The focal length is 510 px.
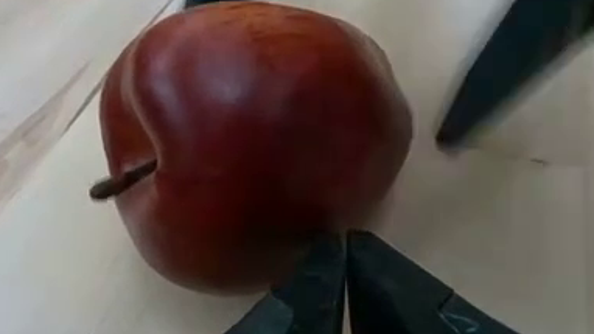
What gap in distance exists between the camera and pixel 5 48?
0.222 metres

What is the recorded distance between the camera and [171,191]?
0.326ft

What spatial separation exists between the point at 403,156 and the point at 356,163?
0.021 m

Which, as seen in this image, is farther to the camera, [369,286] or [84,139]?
[84,139]

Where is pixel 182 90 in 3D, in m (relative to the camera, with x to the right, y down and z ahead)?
(-0.022, -0.015, 0.096)

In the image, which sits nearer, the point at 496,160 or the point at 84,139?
the point at 496,160

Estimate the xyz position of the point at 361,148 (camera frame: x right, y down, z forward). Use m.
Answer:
(0.014, -0.004, 0.106)

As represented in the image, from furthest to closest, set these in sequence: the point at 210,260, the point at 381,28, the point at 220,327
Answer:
the point at 381,28
the point at 220,327
the point at 210,260

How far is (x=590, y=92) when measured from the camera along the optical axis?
0.580 feet

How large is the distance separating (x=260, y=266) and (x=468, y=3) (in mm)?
166

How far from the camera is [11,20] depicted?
0.775 feet

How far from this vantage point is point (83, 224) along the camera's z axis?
0.158 metres

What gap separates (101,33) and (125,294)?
0.132m

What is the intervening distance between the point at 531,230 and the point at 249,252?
0.087 metres

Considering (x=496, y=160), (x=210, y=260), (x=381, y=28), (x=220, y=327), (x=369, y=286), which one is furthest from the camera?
(x=381, y=28)

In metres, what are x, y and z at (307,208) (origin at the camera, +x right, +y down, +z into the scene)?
(0.002, 0.009, 0.104)

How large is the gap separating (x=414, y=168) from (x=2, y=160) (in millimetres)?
143

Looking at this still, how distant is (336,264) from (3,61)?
0.197 metres

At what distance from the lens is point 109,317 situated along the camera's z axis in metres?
0.137

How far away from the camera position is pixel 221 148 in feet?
0.313

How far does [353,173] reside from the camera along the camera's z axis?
0.107 metres

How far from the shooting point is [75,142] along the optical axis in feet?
0.594
